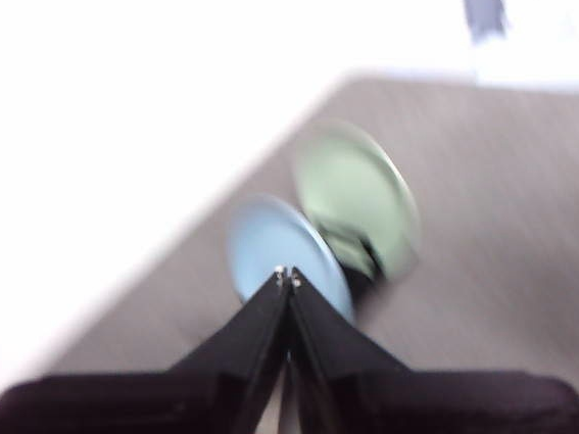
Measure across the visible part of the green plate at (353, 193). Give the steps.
Real size: about 23.6 cm
Edges: (312, 138), (406, 267)
Apparent size = sqrt((406 - 312)^2 + (267 - 138)^2) = 160 px
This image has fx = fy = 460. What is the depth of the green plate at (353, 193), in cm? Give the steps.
Depth = focal length * real size / apparent size = 460 * 23.6 / 160 = 67.8 cm
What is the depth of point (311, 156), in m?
0.704
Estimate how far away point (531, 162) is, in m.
0.754
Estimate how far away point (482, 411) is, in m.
0.052
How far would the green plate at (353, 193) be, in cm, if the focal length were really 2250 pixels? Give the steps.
Depth = focal length * real size / apparent size = 2250 * 23.6 / 160 = 331.9 cm
